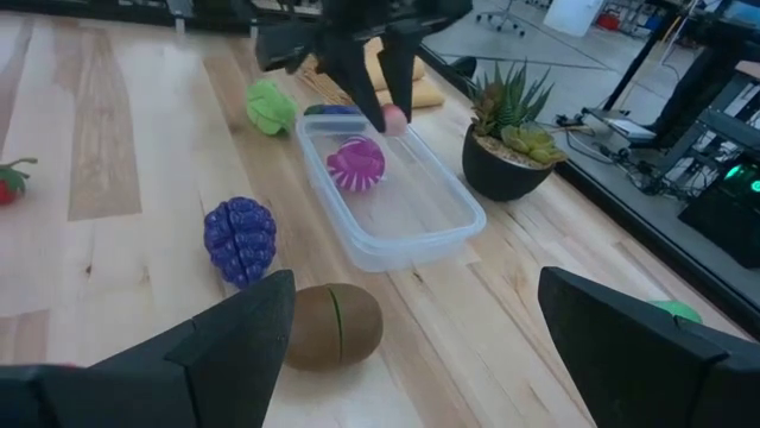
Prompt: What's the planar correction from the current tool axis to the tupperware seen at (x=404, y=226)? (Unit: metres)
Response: It's 0.011 metres right and 0.081 metres down in the gripper's frame.

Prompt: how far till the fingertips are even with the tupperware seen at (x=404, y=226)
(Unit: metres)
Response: Estimated 0.243 metres.

